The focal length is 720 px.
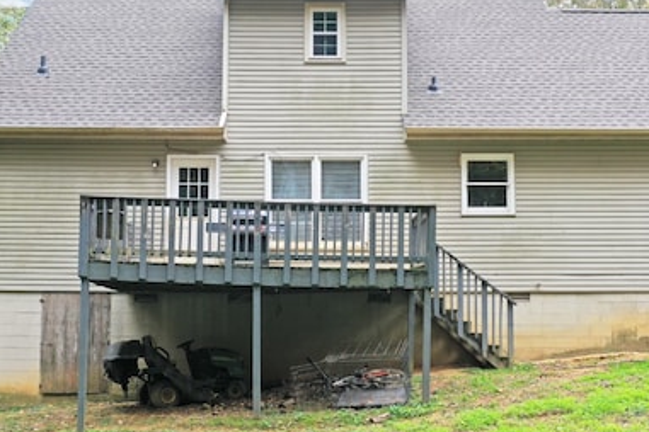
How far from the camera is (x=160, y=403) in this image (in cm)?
1021

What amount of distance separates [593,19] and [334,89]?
599 centimetres

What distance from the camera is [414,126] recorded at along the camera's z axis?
11045 mm

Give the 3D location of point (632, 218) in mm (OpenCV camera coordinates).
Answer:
(4917, 44, 11191)

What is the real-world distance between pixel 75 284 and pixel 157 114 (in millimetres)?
2920

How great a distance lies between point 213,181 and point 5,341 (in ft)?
13.1

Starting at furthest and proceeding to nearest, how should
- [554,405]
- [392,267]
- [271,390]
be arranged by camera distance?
1. [271,390]
2. [392,267]
3. [554,405]

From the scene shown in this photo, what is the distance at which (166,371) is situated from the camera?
1010 cm

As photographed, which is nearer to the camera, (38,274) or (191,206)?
(191,206)

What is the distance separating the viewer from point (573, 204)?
11251mm

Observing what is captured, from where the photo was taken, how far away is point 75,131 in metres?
11.3

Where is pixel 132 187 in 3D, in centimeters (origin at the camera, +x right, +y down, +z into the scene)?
(-298, -44, 1150)

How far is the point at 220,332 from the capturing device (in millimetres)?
11634

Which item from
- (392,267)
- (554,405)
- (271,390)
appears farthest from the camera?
(271,390)

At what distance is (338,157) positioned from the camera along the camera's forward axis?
11424mm

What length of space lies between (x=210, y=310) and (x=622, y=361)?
6.27m

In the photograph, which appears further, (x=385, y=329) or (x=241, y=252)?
(x=385, y=329)

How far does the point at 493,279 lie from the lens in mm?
11223

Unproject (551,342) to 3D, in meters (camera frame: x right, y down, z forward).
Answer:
(3.56, 2.00, 11.18)

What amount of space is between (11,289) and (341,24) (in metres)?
6.63

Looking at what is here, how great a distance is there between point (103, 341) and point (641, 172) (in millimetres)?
8888

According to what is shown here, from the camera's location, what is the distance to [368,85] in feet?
37.8
